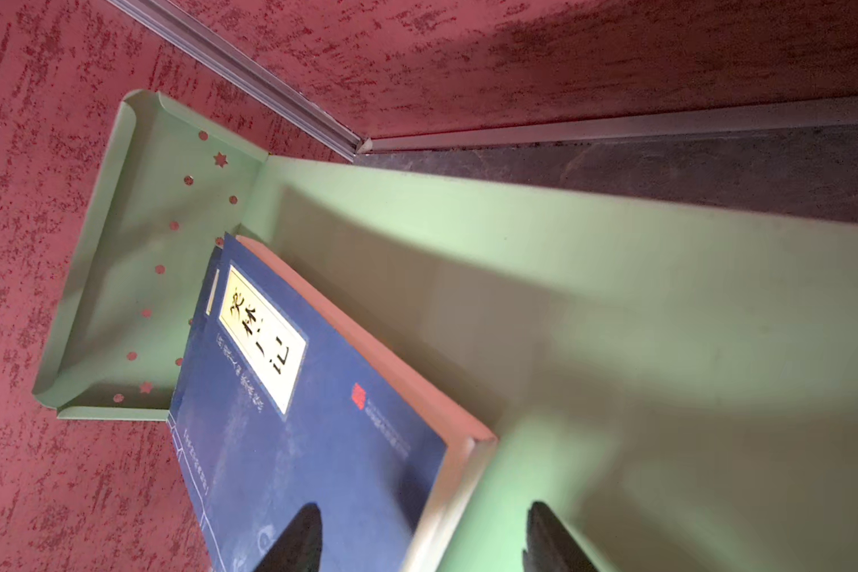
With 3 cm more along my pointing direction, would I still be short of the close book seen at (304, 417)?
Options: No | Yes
Yes
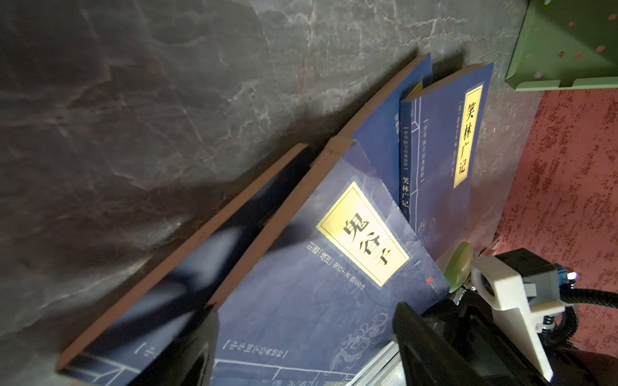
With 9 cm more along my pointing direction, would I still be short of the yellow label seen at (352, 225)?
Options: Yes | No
No
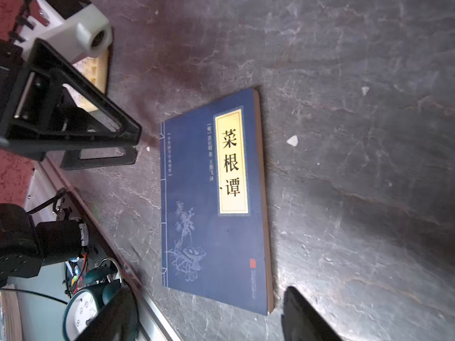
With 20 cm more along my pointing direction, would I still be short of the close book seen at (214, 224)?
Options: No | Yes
No
